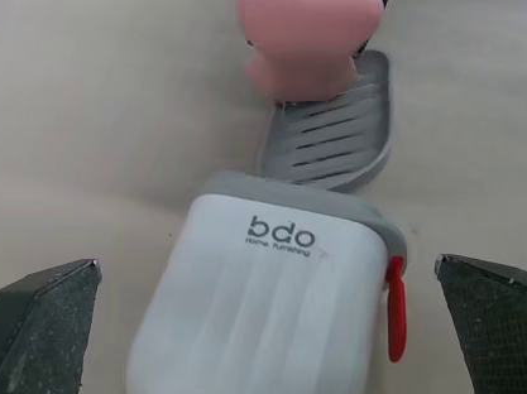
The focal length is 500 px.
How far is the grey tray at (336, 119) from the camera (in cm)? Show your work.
Real span: about 5.0 cm
Endpoints: (275, 117), (390, 122)
Apparent span = sqrt((390 - 275)^2 + (122 - 117)^2) = 115 px
Distance = focal length * real span / apparent span = 500 * 5.0 / 115 = 21.7 cm
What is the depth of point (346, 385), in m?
0.12
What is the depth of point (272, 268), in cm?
13.2
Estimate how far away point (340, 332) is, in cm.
12.2
